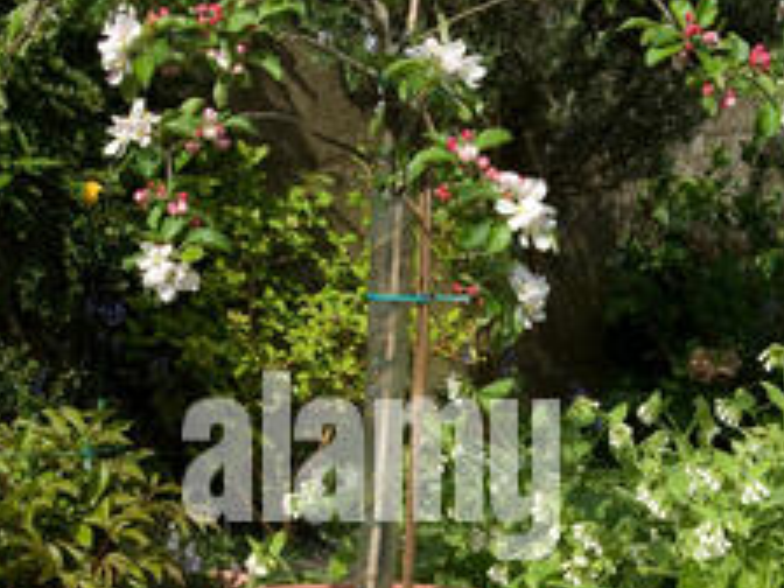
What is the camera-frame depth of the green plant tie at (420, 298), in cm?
274.2
